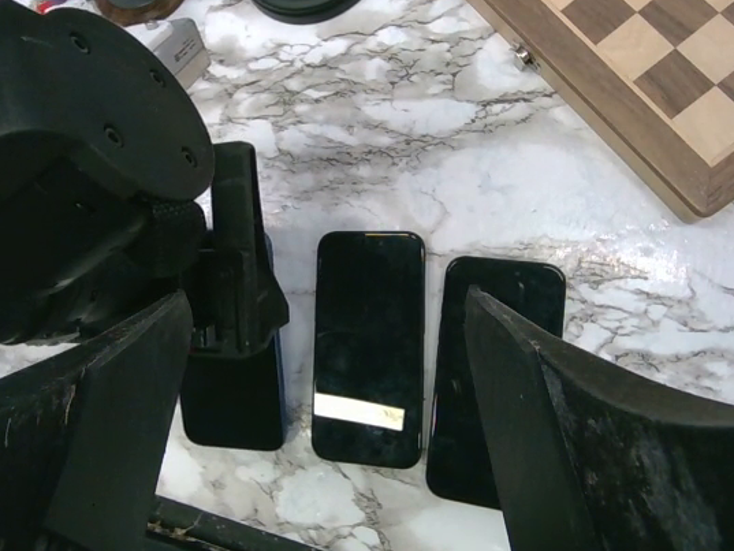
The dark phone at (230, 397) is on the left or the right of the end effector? left
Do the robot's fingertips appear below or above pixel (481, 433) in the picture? above
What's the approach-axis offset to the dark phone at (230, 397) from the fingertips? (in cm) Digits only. 6.5
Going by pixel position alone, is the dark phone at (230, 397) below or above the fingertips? below
